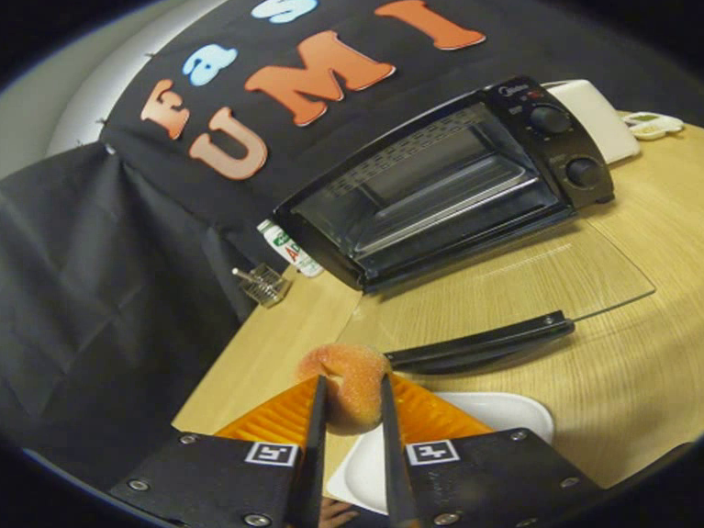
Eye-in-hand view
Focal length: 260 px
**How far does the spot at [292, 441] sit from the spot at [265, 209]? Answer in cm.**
99.7

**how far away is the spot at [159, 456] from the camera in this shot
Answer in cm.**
4.4

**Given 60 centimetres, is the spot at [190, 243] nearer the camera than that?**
no

